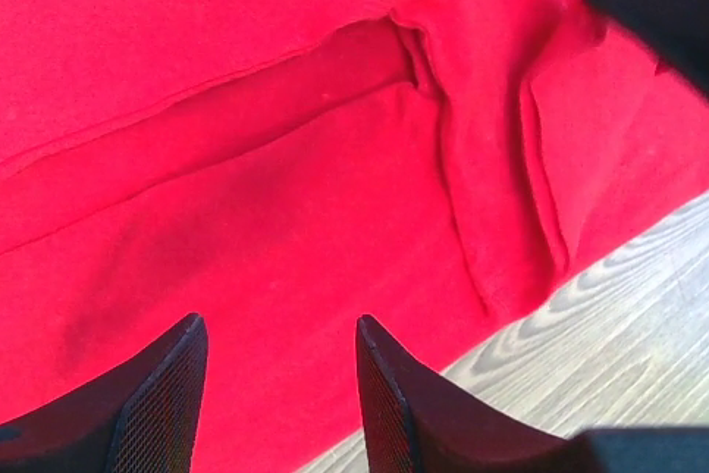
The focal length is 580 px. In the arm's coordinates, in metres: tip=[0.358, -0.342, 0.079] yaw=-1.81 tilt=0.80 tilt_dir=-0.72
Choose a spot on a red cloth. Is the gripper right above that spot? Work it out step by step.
Red cloth: at (284, 118)
Going straight down, the gripper lands at: (217, 283)
Error right in the image ~ 0.025 m
Error up in the image ~ 0.054 m
Image right, in the arm's axes = (cos(yaw), sin(yaw)) = (cos(-1.81), sin(-1.81)) = (-0.237, -0.972)
Image up, in the arm's axes = (-sin(yaw), cos(yaw)) = (0.972, -0.237)
Move = error right * image right + error up * image up = 0.025 * (-0.237, -0.972) + 0.054 * (0.972, -0.237) = (0.047, -0.037) m
Target = tip + move = (0.358, -0.342) + (0.047, -0.037) = (0.405, -0.379) m
Length of the move = sqrt(0.047**2 + (-0.037)**2) = 0.060 m
Lined up (within 0.02 m)? 0.060 >= 0.02, so no
